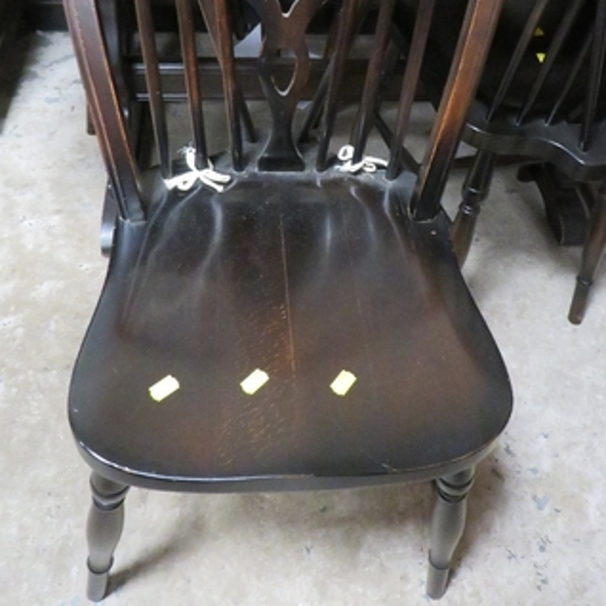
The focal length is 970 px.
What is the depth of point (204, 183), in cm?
118.5
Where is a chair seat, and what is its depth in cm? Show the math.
Position in the image: (290, 330)
Edge pixels: (80, 349), (488, 334)
Apparent size = √((488 - 80)² + (349 - 334)²) = 408 px
Actual size ≈ 43.2 cm
Depth = focal length · actual size / apparent size = 970 · 43.2 / 408 = 102.7 cm
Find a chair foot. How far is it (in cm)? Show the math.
Position in the image: (446, 528)
Edge pixels: (431, 599), (460, 471)
Apparent size = √((460 - 431)² + (599 - 471)²) = 131 px
Actual size ≈ 15.3 cm
Depth = focal length · actual size / apparent size = 970 · 15.3 / 131 = 113.3 cm
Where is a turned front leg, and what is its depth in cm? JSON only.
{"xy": [595, 246], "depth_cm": 151.8}
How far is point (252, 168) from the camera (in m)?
1.209
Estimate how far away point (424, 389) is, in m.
1.001
